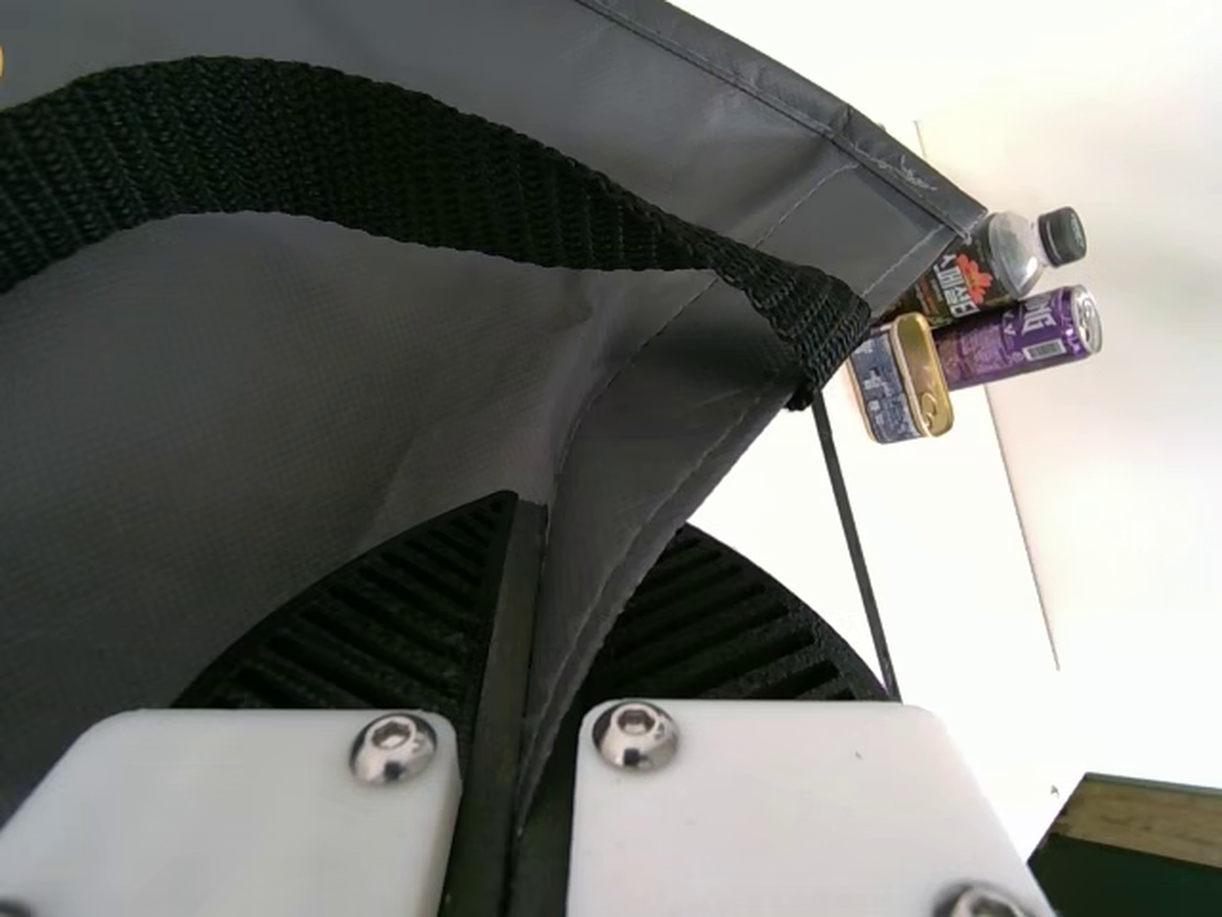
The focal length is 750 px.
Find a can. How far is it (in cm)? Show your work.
Pixel: (1054, 329)
Edge pixels: (1009, 309), (1030, 370)
Span in pixels = √((1030 − 1009)² + (370 − 309)²) = 65 px
Real span ≈ 4.7 cm
Distance from the camera = focal length × real span / span in pixels = 750 × 4.7 / 65 = 54.2 cm
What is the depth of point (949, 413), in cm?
56.7
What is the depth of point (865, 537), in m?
0.552
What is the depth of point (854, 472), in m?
0.558
